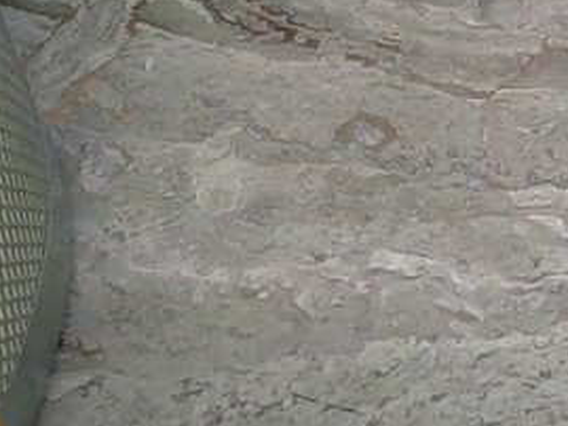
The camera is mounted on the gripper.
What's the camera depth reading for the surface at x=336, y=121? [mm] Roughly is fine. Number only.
200
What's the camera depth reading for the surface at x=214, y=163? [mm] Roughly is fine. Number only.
197
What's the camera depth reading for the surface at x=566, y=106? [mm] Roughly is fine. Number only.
195
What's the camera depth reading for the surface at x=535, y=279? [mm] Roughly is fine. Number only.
171
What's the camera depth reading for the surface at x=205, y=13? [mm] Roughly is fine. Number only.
226
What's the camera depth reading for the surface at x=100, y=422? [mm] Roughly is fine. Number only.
166
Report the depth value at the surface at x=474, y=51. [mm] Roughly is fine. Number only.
209
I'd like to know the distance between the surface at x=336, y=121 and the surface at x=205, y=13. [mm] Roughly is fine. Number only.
53
